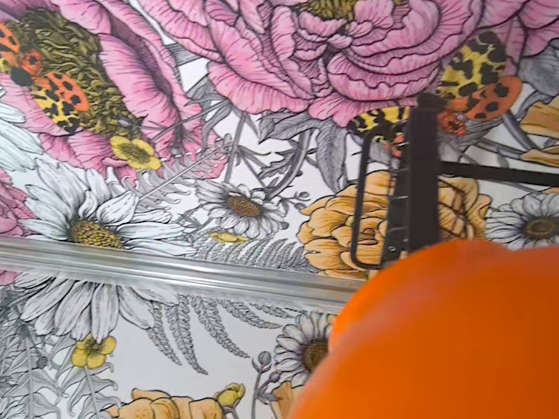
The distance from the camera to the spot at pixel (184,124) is 21.4 inches.
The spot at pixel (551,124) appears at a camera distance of 18.1 inches.
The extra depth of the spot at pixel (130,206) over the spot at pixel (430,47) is 10.9 inches.
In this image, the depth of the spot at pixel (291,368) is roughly 28.0 inches.
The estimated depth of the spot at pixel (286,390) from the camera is 27.4 inches.
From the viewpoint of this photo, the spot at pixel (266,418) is 26.6 inches away.
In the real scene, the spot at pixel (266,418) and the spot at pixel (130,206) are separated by 13.6 inches, point to point.
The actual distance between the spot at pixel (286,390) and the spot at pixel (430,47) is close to 18.8 inches.
